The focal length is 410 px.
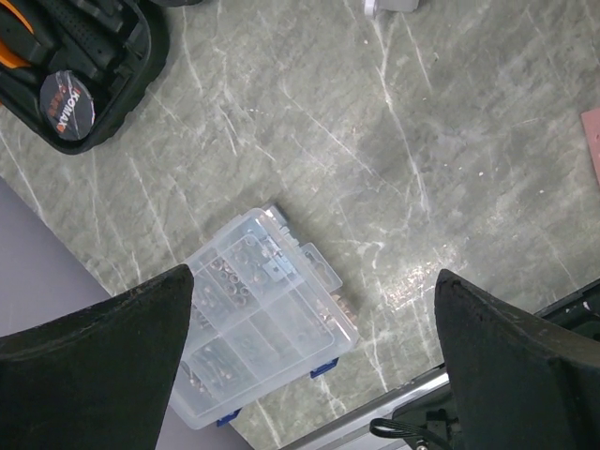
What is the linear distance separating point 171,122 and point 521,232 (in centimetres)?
29.5

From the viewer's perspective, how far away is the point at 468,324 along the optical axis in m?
0.109

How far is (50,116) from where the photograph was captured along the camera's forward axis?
35.0cm

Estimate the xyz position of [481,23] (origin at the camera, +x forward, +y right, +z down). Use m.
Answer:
(0.259, 0.121, -0.134)

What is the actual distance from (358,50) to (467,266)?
0.184m

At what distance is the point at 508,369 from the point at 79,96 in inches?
14.15

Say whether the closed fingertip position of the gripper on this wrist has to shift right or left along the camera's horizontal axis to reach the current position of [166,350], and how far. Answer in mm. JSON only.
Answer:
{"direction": "left", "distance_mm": 46}

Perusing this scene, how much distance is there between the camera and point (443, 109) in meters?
0.282

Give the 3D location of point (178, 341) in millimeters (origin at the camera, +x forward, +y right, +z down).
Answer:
(136, -40, 38)

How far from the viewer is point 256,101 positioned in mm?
322

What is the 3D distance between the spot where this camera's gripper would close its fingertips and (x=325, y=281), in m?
0.169

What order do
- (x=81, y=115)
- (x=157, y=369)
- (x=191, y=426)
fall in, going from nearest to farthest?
(x=157, y=369), (x=81, y=115), (x=191, y=426)

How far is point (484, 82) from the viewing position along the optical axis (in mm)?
269

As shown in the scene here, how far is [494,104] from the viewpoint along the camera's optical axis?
0.889 feet

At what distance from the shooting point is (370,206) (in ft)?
1.049

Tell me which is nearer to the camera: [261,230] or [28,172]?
[261,230]

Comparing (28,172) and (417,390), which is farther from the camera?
(28,172)

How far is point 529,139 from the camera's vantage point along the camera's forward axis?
10.66 inches

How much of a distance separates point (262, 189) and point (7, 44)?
0.791 feet

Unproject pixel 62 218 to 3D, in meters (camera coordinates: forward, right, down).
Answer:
(0.417, -0.234, -0.006)

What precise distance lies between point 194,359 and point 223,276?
9.4 cm

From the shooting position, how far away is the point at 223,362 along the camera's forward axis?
361mm

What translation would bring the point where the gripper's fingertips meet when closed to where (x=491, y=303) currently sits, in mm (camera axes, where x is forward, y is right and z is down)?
(-46, 45, 2)

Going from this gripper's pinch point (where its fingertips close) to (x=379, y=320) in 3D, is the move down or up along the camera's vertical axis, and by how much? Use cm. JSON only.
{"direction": "down", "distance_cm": 6.5}

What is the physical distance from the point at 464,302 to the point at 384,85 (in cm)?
21.6

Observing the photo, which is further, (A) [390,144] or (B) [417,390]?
(B) [417,390]

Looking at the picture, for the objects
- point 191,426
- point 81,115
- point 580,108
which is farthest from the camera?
point 191,426
